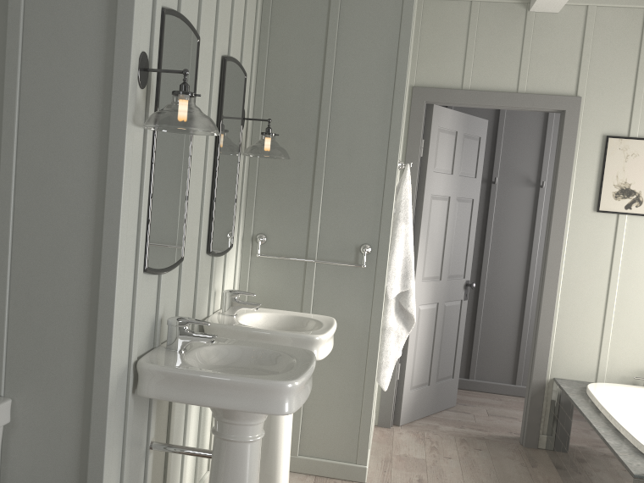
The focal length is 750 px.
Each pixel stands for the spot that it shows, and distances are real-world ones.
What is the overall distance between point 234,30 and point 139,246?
4.37 feet

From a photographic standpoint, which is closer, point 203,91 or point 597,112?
point 203,91

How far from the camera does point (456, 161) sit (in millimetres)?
5156

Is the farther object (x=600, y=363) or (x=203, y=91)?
(x=600, y=363)

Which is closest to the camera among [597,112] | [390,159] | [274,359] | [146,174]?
[146,174]

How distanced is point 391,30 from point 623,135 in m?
1.76

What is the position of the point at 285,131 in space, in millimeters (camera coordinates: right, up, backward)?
(-191, 564, -3866)

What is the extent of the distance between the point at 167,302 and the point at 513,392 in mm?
4109

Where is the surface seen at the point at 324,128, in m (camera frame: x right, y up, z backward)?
(0.01, 0.57, -3.83)

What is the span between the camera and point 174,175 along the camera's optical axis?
102 inches

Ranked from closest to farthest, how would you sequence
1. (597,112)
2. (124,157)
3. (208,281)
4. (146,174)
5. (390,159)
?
(124,157) → (146,174) → (208,281) → (390,159) → (597,112)

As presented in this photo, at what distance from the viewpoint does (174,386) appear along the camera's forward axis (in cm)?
234

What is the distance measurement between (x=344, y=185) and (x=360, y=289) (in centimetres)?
54

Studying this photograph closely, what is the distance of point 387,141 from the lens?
381 centimetres

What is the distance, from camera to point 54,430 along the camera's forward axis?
222cm

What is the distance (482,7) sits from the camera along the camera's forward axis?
15.5 feet

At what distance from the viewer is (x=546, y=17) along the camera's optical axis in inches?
184

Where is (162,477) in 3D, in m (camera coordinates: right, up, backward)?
(-0.62, -0.92, -2.84)

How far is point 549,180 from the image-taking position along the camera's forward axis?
6.01 meters

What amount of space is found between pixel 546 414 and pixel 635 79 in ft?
6.94

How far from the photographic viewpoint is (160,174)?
2.44 meters

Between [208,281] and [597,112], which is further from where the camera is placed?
[597,112]

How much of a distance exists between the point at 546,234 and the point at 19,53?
11.5 feet
